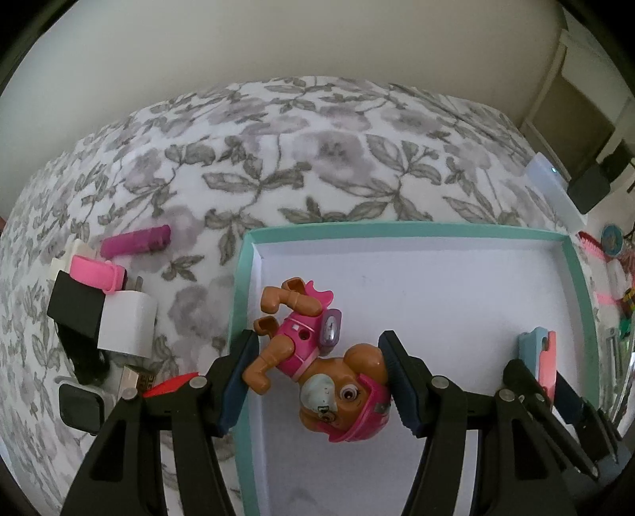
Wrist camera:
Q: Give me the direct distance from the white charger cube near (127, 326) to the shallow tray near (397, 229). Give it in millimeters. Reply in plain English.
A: The segment joining the white charger cube near (127, 326) and the shallow tray near (397, 229) has a length of 181 millimeters.
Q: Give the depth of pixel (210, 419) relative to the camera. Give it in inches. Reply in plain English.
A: Pixel (210, 419) sits 2.4 inches from the camera.
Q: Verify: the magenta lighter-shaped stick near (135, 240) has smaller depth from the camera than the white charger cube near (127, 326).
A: No
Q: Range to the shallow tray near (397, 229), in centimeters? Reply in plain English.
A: Measured from the camera, the shallow tray near (397, 229) is 14.3 centimeters away.
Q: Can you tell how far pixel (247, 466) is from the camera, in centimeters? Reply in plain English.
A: Pixel (247, 466) has a depth from the camera of 9.2 centimeters.
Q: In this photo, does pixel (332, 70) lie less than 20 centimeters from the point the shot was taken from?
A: No
